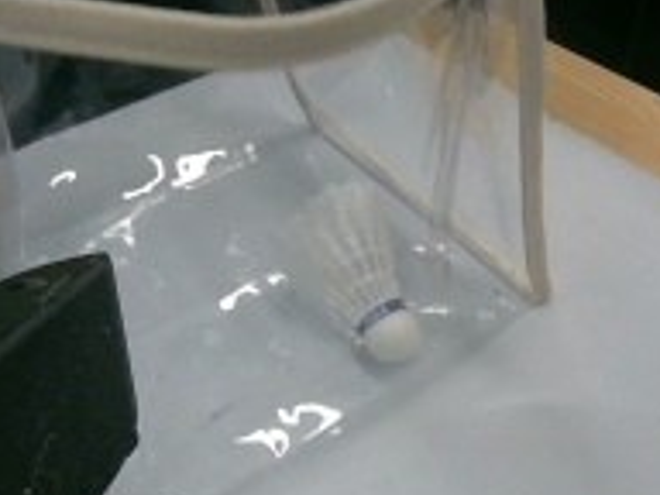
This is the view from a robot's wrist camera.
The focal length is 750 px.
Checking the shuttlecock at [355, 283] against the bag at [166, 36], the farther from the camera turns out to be the shuttlecock.
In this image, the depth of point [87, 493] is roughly 82 mm.
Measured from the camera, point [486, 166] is 440 mm away.
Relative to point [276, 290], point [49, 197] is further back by 83 mm.
